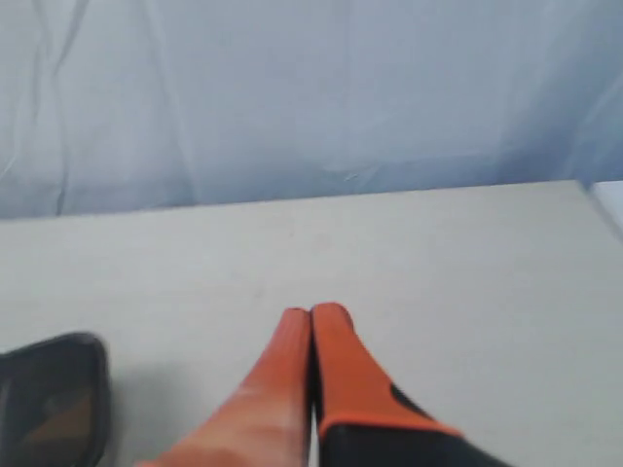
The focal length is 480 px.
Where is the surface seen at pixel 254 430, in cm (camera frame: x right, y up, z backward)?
(-0.8, -3.1, -6.8)

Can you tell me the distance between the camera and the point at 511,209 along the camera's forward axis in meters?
0.64

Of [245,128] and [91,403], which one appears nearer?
[91,403]

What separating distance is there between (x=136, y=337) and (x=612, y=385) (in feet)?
1.54

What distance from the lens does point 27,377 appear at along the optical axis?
44.1 cm

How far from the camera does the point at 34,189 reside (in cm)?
72.7

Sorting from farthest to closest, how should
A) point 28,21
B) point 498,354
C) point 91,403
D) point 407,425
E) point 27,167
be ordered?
point 27,167
point 28,21
point 498,354
point 91,403
point 407,425

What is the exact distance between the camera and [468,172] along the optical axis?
2.396ft

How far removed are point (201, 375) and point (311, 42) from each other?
40.7cm

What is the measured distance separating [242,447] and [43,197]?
0.78 meters

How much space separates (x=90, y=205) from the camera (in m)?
0.75

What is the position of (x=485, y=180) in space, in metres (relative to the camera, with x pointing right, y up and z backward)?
(0.268, 0.050, -0.740)

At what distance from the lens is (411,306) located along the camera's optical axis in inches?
20.78

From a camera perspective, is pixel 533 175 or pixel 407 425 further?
pixel 533 175

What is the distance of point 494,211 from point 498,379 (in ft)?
0.84

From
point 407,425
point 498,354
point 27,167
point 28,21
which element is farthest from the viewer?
point 27,167

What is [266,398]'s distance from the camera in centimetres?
7.7

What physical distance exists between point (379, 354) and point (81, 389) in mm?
275

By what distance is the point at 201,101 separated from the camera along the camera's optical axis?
0.65 meters

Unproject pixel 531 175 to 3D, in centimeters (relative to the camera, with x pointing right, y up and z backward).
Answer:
(33.7, 5.7, -74.0)

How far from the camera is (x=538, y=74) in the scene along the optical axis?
0.64 meters

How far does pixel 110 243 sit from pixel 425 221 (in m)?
0.42

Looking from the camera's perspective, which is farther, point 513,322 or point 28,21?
point 28,21
